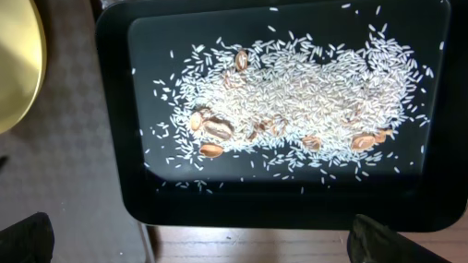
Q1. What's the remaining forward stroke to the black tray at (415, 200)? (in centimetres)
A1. Looking down the gripper's axis, the fingertips are behind the black tray at (415, 200) by 13.8 cm.

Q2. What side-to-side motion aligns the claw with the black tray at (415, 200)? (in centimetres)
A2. The TCP must translate sideways to align with the black tray at (415, 200), by 18.8 cm right.

